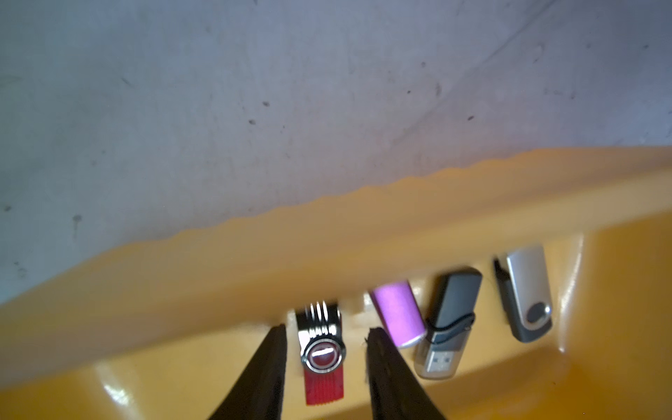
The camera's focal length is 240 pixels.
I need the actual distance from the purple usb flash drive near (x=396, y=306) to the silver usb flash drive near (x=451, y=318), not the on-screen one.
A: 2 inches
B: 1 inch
B
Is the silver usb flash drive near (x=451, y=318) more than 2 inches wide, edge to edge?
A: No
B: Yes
A
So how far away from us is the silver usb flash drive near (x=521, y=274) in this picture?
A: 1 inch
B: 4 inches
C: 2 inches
B
